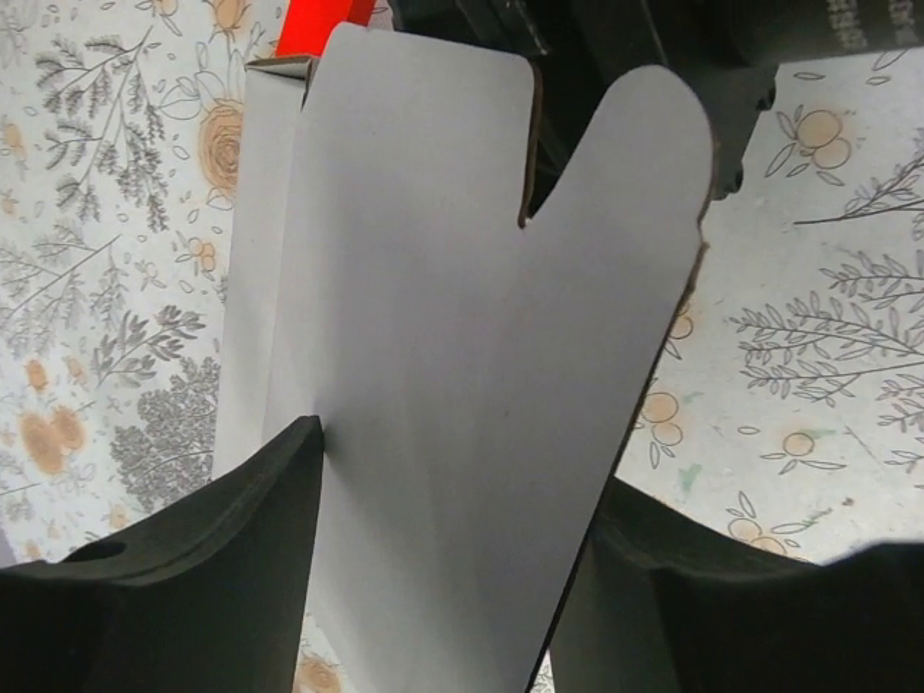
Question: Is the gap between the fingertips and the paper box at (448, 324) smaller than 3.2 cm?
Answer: no

